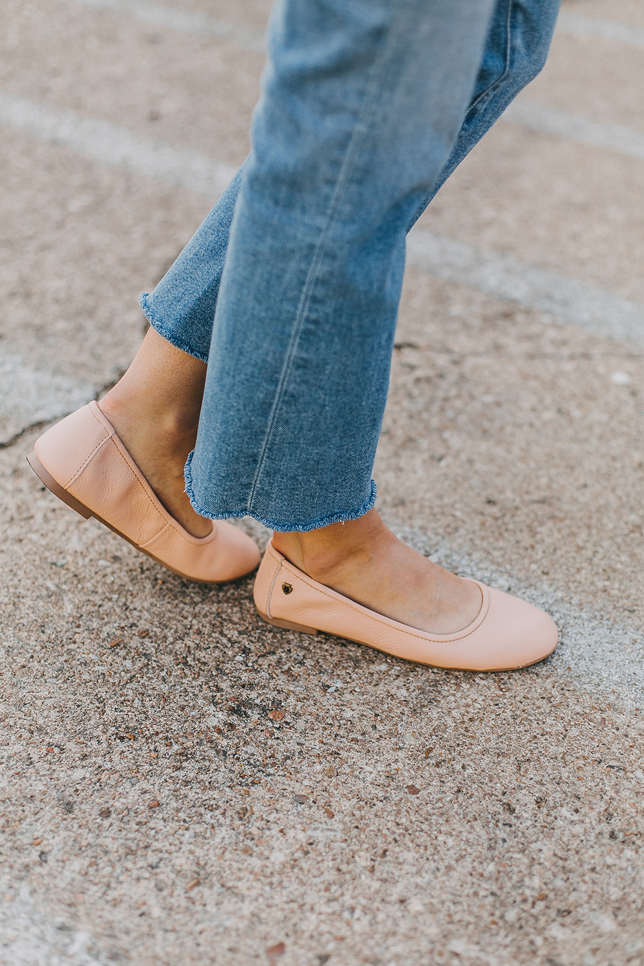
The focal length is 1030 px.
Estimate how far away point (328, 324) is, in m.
0.67
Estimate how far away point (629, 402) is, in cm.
114.4
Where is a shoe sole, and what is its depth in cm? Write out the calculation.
Pixel: (314, 631)
Edge pixels: (262, 619), (549, 657)
Size in the image = √((549 − 262)² + (657 − 619)²) = 290 px
True size ≈ 24.1 cm
Depth = focal length × true size / size in the image = 1030 × 24.1 / 290 = 85.6 cm
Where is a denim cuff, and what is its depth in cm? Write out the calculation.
Pixel: (272, 521)
Edge pixels: (189, 500), (363, 515)
Size in the image = √((363 − 189)² + (515 − 500)²) = 175 px
True size ≈ 12.8 cm
Depth = focal length × true size / size in the image = 1030 × 12.8 / 175 = 75.3 cm
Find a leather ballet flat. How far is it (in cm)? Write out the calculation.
Pixel: (364, 626)
Edge pixels: (254, 594), (552, 649)
Size in the image = √((552 − 254)² + (649 − 594)²) = 303 px
True size ≈ 24.7 cm
Depth = focal length × true size / size in the image = 1030 × 24.7 / 303 = 84.0 cm
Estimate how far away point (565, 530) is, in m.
0.98
